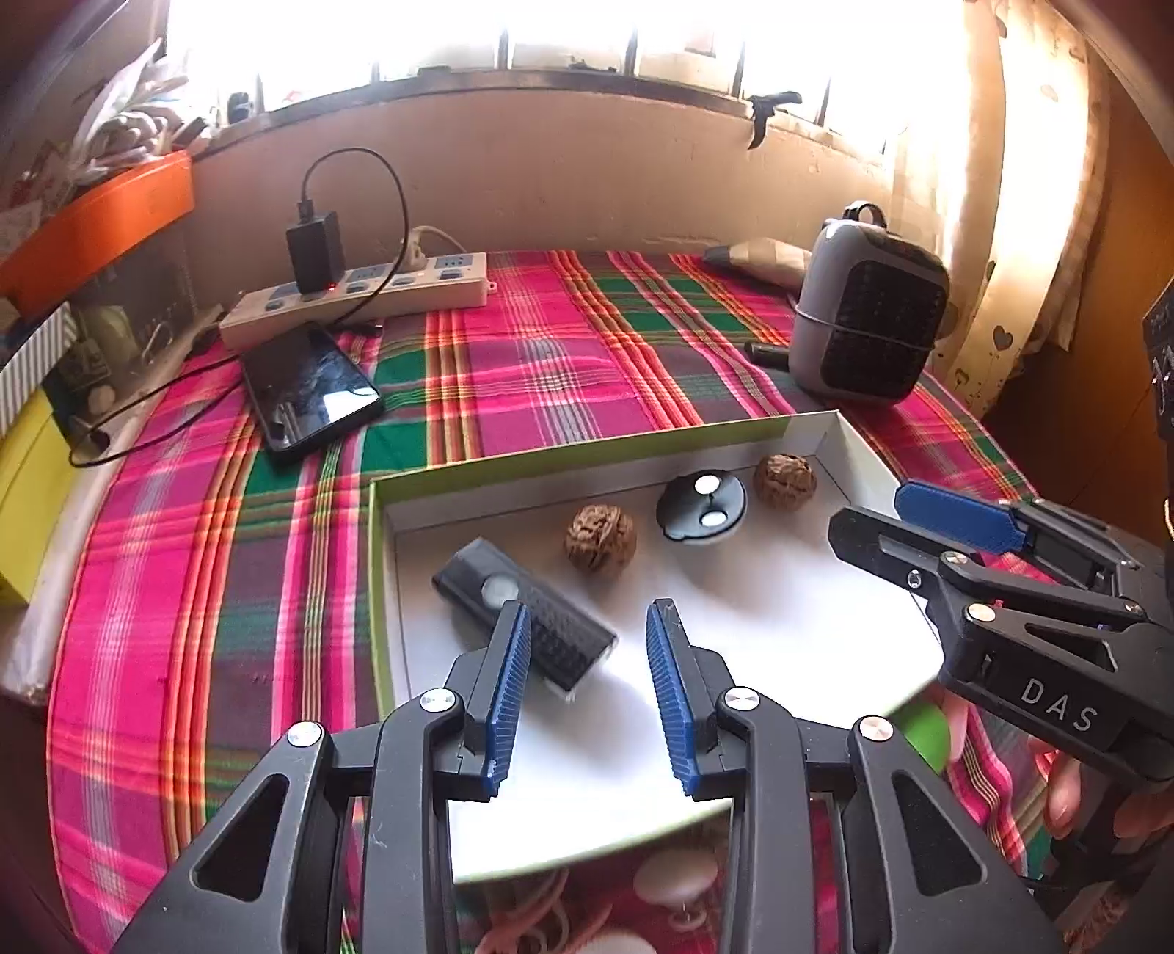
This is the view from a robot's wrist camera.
1. If the photo were cut vertically halfway between the round black key fob and the phone, would the phone be on the left or right piece?
left
2. If a sensor reports each object's distance from the lens in meters, which reading would be higher, the charger or the round black key fob?
the charger
3. Putting the charger and the round black key fob in a lunchbox without changing their sideways order in the image, on which side does the round black key fob end up: left or right?
right
4. If the charger and the round black key fob were slid sideways until both sat on one line of sight from the camera, which would block the view of the other, the charger or the round black key fob?
the round black key fob
5. In a horizontally flipped print of this photo, which half, left or right, should you tell a friend to check for the charger?
right
6. Pushing the phone from its right side in the image, would it travel toward the edge or the middle of the photo?
the edge
